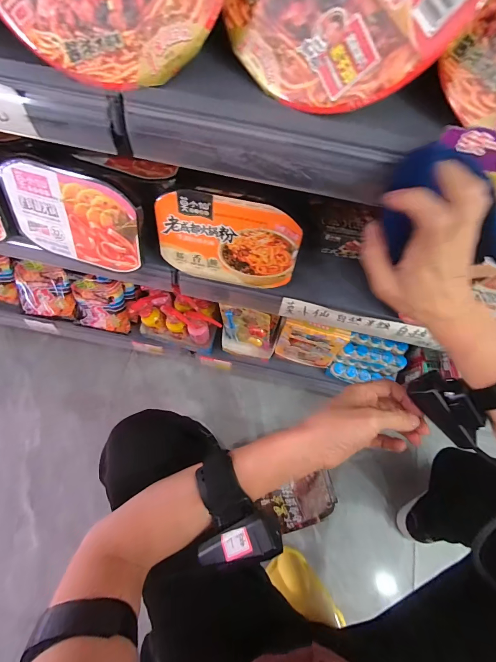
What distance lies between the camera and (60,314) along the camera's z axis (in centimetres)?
69.0

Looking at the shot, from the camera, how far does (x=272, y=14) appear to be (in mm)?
223

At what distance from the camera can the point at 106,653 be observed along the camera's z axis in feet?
0.632

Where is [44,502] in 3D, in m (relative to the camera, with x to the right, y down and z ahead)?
(-0.456, 0.384, 0.679)

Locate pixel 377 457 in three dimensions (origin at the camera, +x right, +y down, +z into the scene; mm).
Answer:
(316, 308, 739)

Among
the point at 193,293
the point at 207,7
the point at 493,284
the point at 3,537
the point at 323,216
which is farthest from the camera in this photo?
the point at 3,537

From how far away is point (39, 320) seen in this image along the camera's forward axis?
698 millimetres

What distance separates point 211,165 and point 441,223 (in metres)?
0.182

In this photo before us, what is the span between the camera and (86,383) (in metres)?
0.796

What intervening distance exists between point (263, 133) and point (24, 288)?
0.662m

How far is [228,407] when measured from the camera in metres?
0.770

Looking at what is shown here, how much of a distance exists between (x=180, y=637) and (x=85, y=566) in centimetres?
24.7

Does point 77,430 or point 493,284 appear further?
point 77,430

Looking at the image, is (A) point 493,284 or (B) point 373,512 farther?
(B) point 373,512

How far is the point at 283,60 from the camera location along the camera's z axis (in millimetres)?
231

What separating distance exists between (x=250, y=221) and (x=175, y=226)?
0.340 ft

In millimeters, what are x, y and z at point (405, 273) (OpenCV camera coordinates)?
(128, -46, 247)

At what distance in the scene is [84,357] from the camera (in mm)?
811

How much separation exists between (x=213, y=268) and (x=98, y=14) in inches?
10.82

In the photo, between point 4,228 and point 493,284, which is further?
point 4,228

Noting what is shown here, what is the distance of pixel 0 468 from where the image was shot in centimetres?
73.7

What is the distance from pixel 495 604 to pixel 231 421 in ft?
1.752

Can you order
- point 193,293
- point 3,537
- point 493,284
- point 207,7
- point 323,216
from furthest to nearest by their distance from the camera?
point 3,537
point 193,293
point 323,216
point 493,284
point 207,7
